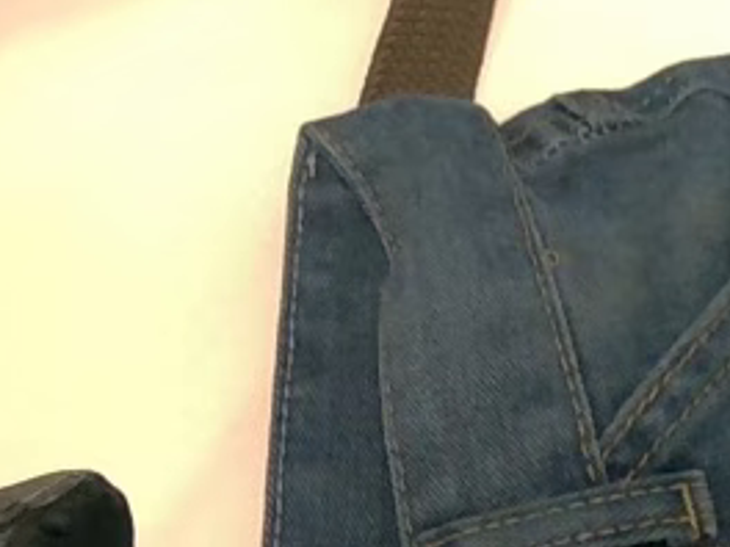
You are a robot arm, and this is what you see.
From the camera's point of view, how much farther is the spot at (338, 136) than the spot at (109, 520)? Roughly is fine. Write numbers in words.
sixteen centimetres
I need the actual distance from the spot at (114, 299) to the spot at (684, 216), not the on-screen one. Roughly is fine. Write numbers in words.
fourteen centimetres
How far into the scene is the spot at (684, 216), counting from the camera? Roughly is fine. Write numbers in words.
twenty-four centimetres
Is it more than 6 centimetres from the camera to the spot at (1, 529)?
yes
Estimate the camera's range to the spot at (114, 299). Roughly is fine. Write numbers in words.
twenty-seven centimetres
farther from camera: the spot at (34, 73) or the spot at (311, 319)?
the spot at (34, 73)
